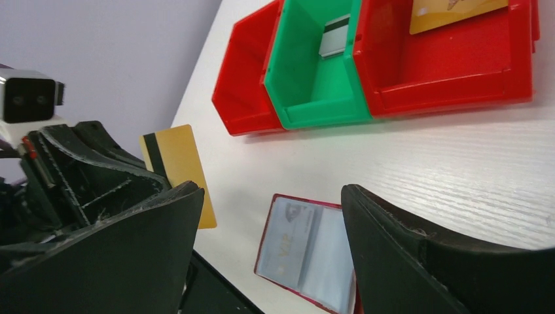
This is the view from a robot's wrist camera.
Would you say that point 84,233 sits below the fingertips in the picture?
Yes
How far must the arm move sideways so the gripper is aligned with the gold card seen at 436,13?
Right: 16.7 cm
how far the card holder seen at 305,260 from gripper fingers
18.3 cm
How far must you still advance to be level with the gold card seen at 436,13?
21.4 cm
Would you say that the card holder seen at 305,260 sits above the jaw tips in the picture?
No
